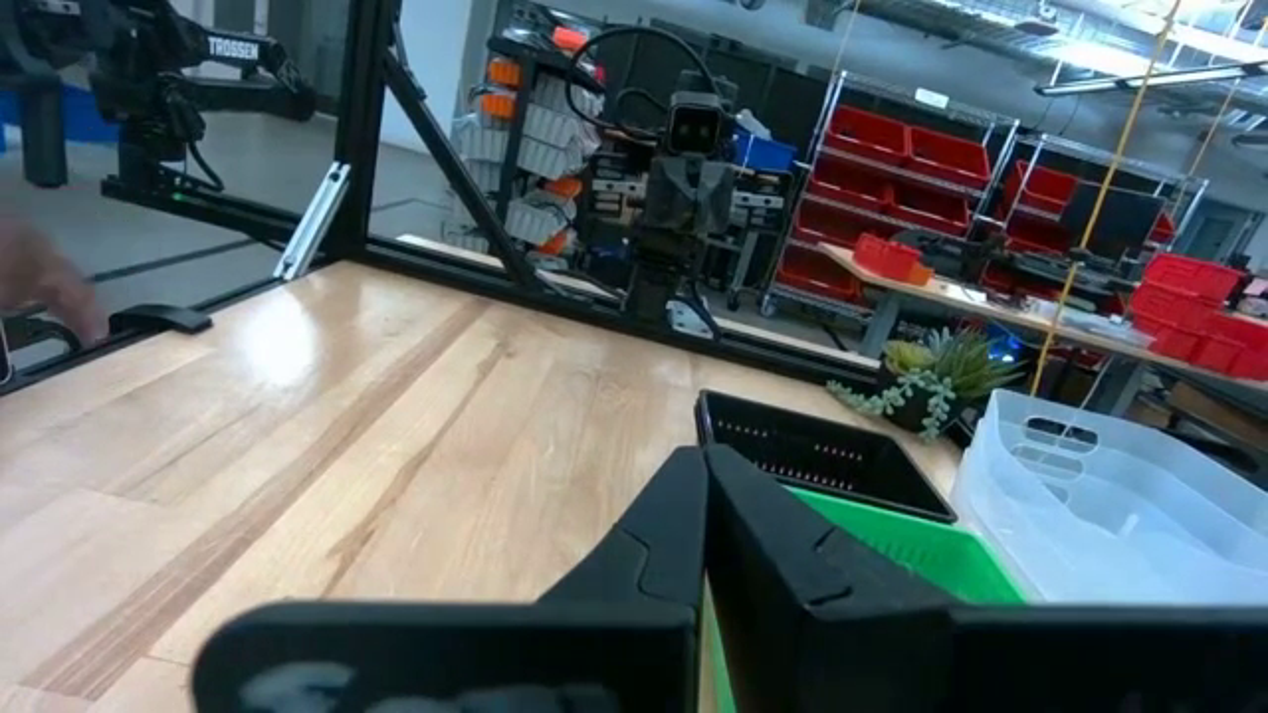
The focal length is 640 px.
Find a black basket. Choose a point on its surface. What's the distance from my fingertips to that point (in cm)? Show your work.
Where the fingertips would meet: pixel (699, 469), depth ≈ 10.9 cm
Black basket: pixel (835, 458), depth ≈ 48.0 cm
Ahead = object depth − fingertip depth = 48.0 − 10.9 = 37.1 cm
Right of the fingertips ≈ 13.7 cm
Down from the fingertips ≈ 5.5 cm
Straight-line distance = √(ahead² + right² + down²) = √(37.1² + 13.7² + 5.5²) = 39.9 cm
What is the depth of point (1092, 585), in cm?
30.6
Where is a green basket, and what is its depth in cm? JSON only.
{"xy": [940, 551], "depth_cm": 35.5}
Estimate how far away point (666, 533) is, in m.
0.07
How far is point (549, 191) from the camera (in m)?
3.04
